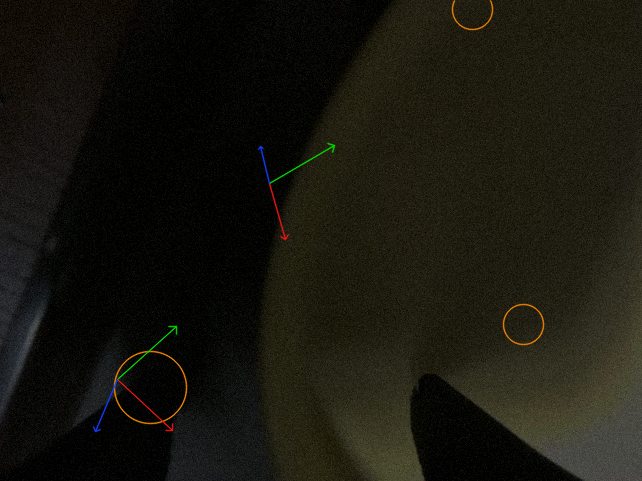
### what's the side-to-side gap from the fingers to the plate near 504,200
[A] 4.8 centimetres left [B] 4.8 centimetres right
[B]

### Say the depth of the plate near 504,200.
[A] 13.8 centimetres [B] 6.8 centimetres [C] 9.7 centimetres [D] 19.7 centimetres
[C]

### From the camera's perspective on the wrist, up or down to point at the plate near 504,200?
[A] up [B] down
[A]

